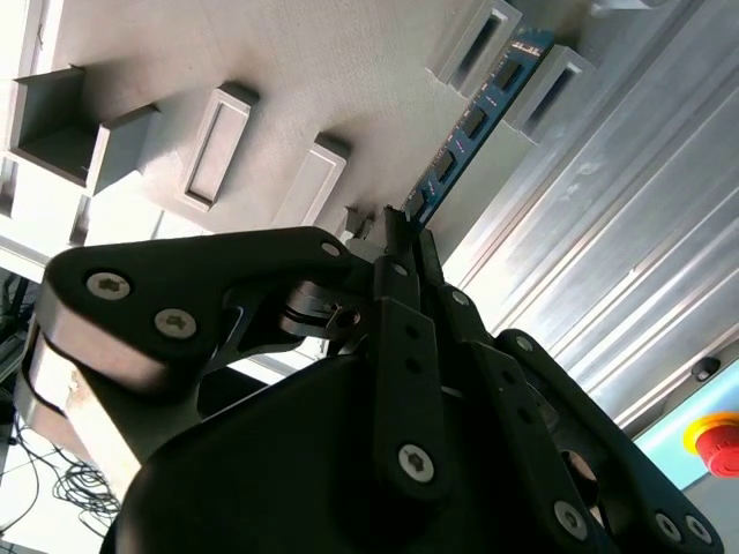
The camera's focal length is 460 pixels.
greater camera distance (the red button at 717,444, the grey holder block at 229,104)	red button
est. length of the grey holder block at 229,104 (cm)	6.1
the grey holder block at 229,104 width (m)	0.017
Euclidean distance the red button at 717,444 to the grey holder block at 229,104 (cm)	30.9
